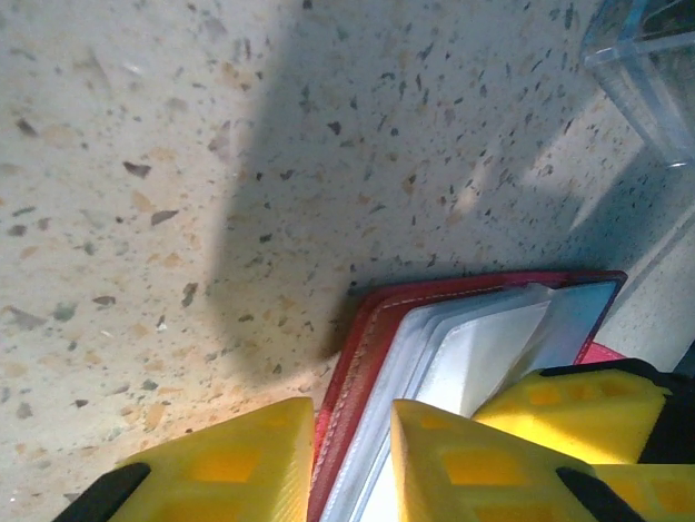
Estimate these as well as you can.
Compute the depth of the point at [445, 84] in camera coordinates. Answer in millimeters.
81 millimeters

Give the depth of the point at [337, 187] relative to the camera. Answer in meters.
0.077 meters

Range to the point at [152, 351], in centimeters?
7.0 centimeters

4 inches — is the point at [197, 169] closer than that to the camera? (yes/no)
yes

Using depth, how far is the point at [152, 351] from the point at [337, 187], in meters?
0.041 meters

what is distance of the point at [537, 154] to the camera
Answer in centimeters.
11.2 centimeters

